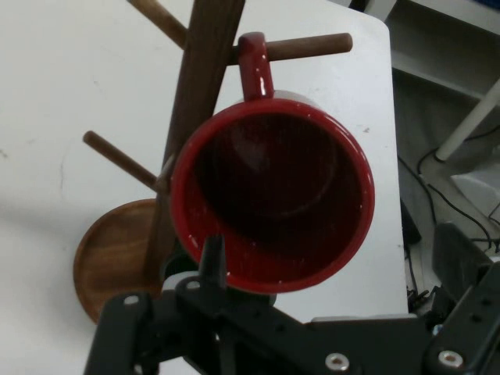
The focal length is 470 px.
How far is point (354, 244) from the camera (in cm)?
22.9
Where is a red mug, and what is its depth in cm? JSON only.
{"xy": [271, 176], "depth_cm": 30.7}
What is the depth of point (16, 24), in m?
0.574
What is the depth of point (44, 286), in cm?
41.1
